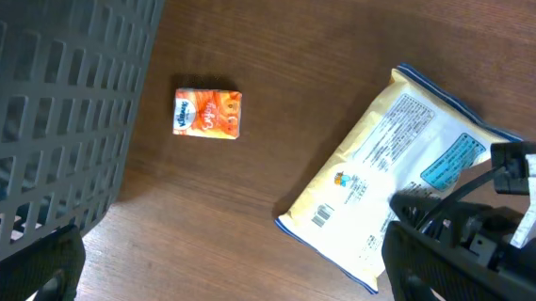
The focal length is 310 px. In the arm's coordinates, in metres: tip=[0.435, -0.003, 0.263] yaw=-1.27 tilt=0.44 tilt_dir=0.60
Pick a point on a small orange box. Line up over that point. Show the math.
Small orange box: at (206, 108)
Spot straight below the gripper: (266, 152)
Offset right in the image ≈ -0.065 m
Offset up in the image ≈ 0.051 m
Image right, in the arm's axes = (cos(yaw), sin(yaw)) = (cos(-1.27), sin(-1.27)) = (0.296, -0.955)
Image up, in the arm's axes = (-sin(yaw), cos(yaw)) = (0.955, 0.296)
Move = offset right × image right + offset up × image up = -0.065 × (0.296, -0.955) + 0.051 × (0.955, 0.296) = (0.029, 0.077) m
Goal = tip + move = (0.435, -0.003) + (0.029, 0.077) = (0.464, 0.074) m
Distance to move = √(0.029² + 0.077²) = 0.082 m
Already lined up (within 0.02 m)? 0.082 ≥ 0.02, so no
